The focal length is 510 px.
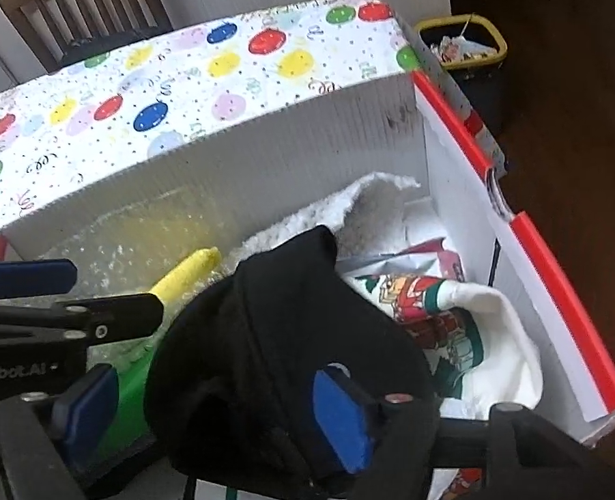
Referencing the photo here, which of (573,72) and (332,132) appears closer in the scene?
(332,132)

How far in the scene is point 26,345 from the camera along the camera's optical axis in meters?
0.129

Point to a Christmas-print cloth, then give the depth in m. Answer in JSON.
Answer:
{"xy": [435, 317], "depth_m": 0.197}

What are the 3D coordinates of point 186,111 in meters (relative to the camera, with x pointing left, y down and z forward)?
(0.114, -0.134, 0.469)

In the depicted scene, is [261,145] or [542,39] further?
[542,39]

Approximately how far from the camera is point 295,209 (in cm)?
31.9

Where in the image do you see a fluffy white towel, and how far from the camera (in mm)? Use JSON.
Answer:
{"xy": [373, 208], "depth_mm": 301}

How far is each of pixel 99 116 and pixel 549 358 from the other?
48.8 cm

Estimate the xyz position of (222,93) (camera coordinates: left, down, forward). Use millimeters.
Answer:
(79, -152, 471)

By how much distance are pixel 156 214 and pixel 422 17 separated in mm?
1211

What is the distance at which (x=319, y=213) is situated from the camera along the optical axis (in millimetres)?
302

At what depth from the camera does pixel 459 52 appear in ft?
3.867

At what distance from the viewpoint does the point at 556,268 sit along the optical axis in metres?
0.178

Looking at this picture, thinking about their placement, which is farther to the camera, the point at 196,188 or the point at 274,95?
the point at 274,95

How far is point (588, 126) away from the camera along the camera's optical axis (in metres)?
1.280

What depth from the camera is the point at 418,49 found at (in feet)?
1.594

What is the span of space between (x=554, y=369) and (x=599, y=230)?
1.093 metres

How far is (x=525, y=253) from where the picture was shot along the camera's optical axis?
0.634 ft

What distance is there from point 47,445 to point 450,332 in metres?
0.161

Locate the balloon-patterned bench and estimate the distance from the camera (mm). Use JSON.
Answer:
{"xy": [196, 92], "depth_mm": 486}
